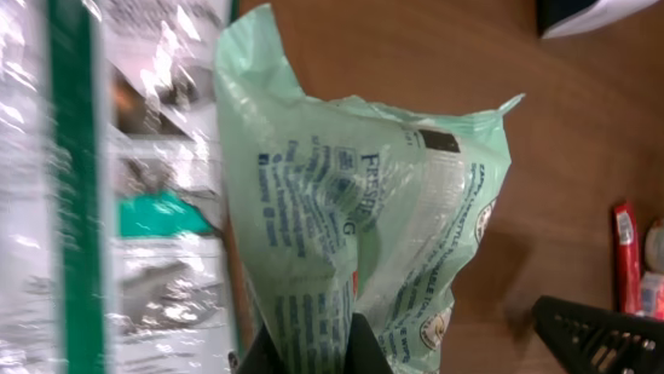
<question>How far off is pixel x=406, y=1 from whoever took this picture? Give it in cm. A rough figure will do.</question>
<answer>I'd estimate 26 cm.</answer>
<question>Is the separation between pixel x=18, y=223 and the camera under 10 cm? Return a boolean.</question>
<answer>False</answer>
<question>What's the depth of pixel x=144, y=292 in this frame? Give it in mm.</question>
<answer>Roughly 184 mm from the viewpoint.</answer>
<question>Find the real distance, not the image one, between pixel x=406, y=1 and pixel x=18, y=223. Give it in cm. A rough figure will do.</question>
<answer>Somewhere around 25 cm.</answer>
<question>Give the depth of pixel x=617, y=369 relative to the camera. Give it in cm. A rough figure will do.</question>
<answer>Around 24 cm.</answer>
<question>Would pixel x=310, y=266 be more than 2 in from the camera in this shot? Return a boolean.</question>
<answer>True</answer>
